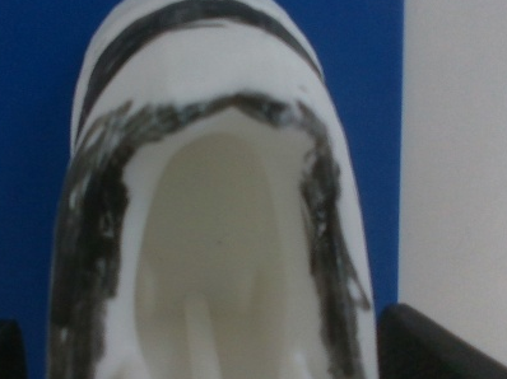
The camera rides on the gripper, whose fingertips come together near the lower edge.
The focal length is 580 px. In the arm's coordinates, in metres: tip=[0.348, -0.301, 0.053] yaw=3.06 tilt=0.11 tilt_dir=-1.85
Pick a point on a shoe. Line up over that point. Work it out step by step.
Shoe: pixel (210, 289)
Where the gripper would land: (196, 292)
Error right in the picture ≈ 0.000 m
Error up in the picture ≈ 0.027 m
Picture right, in the arm's axes = (cos(yaw), sin(yaw)) = (cos(3.06), sin(3.06)) = (-0.997, 0.082)
Picture up, in the arm's axes = (-sin(yaw), cos(yaw)) = (-0.082, -0.997)
Move = error right × picture right + error up × picture up = 0.000 × (-0.997, 0.082) + 0.027 × (-0.082, -0.997) = (-0.002, -0.027) m
New position = tip + move = (0.348, -0.301) + (-0.002, -0.027) = (0.346, -0.328) m
Length of the move = √((-0.002)² + (-0.027)²) = 0.027 m
Lined up before moving (within 0.02 m)? 0.027 ≥ 0.02, so no
